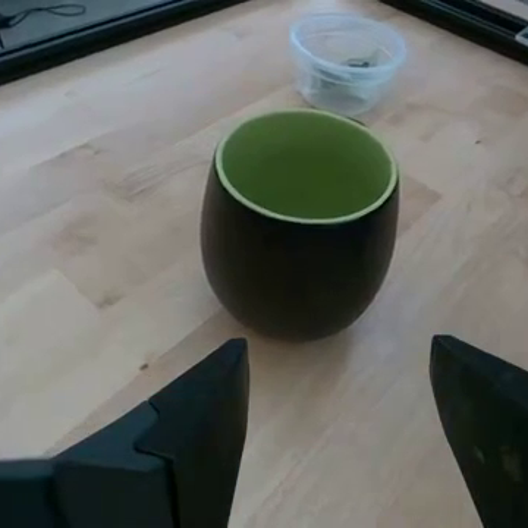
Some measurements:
TCP centering move for the green mug at <299, 153> (centimetres; positive means left and up) = 0.7, 2.7
TCP approach distance the green mug at <299, 153> (centimetres) = 16.5
